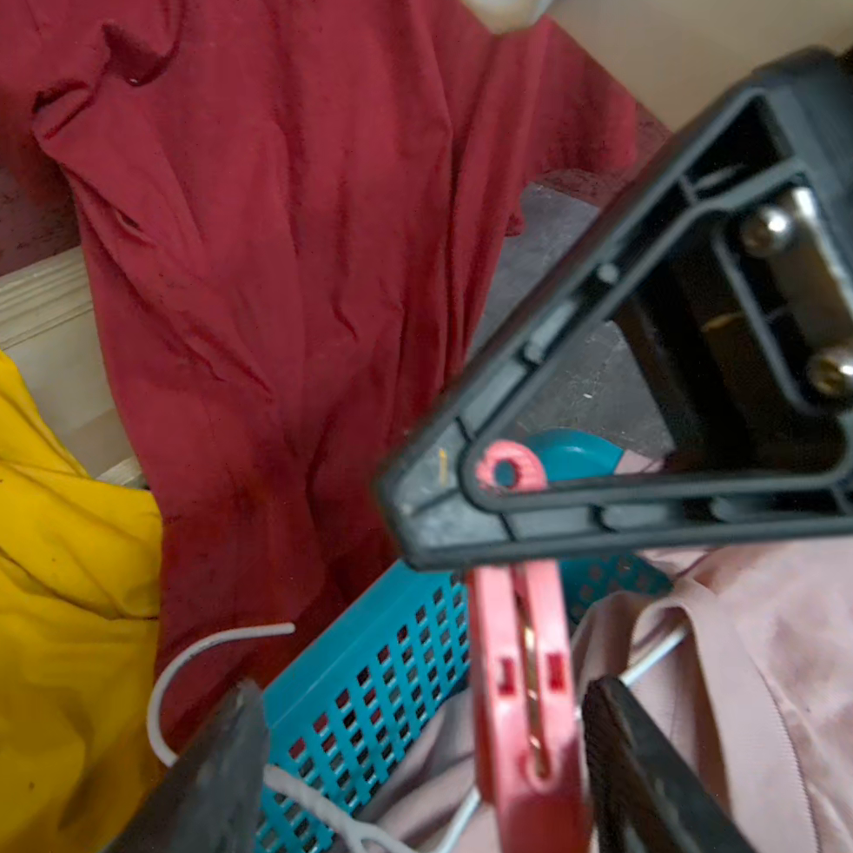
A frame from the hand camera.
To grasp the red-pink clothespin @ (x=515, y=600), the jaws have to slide right.
